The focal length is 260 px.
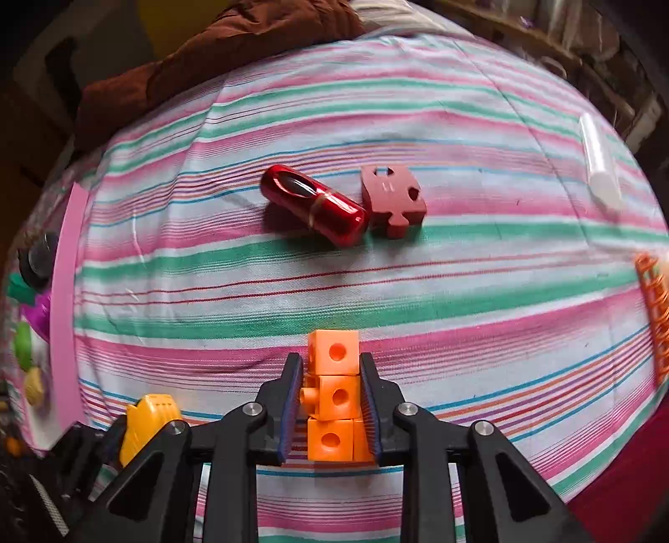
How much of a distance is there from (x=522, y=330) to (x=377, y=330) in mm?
89

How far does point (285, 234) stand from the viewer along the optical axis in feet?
0.497

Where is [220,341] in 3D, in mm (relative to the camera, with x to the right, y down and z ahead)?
(-62, 29, 136)

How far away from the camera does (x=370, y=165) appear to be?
0.160 meters

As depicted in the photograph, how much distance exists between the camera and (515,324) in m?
0.119

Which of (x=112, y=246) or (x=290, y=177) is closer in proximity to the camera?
(x=290, y=177)

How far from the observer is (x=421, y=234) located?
0.467ft

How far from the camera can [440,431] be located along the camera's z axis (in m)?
0.064

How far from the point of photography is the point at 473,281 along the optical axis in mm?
130

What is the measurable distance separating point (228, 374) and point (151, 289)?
0.087m

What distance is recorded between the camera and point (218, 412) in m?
0.124

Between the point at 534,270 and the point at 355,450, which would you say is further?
the point at 534,270

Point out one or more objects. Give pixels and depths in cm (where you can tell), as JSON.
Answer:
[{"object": "striped bed", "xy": [460, 293], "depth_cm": 13.0}, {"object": "white tube", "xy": [600, 167]}, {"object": "red capsule", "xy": [314, 205], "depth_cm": 13.0}]

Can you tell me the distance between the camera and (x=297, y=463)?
0.369 feet

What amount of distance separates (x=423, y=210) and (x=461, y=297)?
0.173ft

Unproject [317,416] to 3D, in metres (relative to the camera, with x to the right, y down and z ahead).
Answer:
(-0.004, 0.050, 0.096)

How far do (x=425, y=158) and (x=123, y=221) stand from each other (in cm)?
26.4

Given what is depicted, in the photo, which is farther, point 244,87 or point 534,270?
point 244,87
